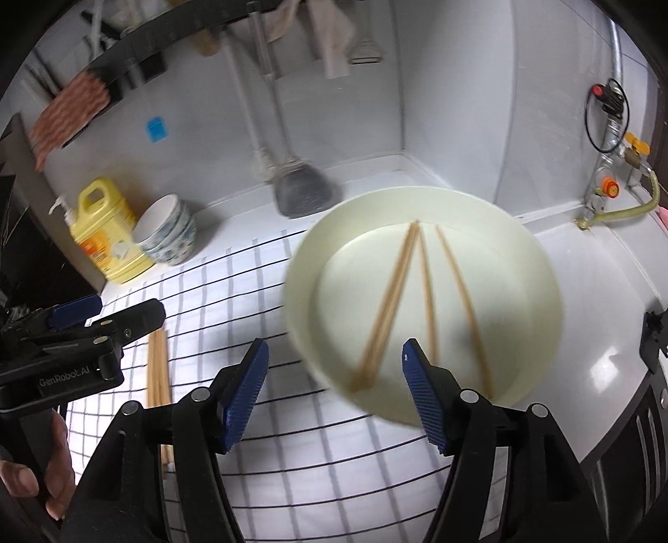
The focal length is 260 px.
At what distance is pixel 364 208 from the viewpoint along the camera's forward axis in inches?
12.61

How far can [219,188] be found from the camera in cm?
43.3

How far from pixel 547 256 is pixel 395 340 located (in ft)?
0.645

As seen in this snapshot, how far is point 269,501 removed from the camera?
0.582 feet

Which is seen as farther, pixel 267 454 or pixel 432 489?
pixel 267 454

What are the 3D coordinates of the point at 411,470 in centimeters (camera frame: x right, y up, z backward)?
(7.0, -17.0, -18.2)

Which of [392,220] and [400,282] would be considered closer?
[400,282]

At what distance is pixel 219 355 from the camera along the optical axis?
28.8cm

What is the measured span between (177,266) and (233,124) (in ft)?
0.895

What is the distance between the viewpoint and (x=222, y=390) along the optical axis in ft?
0.261

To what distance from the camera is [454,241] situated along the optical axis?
31.3 centimetres

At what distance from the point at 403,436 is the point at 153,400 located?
308 mm

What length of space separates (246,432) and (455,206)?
37.1 cm

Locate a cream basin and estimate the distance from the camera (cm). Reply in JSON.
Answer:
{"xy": [539, 267], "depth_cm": 22.2}

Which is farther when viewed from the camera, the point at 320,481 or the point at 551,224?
the point at 551,224

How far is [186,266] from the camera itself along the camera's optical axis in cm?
37.9

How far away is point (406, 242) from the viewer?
323 millimetres

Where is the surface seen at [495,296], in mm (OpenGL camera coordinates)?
(186, -13, -256)
